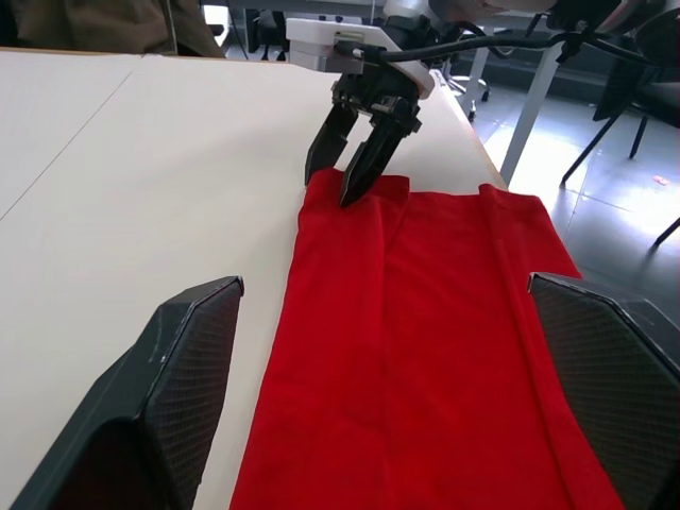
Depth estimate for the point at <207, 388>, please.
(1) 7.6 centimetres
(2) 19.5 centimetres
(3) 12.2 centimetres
1
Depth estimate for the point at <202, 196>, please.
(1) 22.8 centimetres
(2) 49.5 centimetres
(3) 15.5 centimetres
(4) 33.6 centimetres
4
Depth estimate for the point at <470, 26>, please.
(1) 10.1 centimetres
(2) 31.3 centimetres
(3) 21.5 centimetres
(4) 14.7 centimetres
2
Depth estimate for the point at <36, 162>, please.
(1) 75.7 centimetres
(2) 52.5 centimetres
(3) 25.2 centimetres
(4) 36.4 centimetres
4
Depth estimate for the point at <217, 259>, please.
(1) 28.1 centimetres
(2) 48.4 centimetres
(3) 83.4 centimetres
1
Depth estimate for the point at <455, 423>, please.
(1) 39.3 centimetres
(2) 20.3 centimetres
2
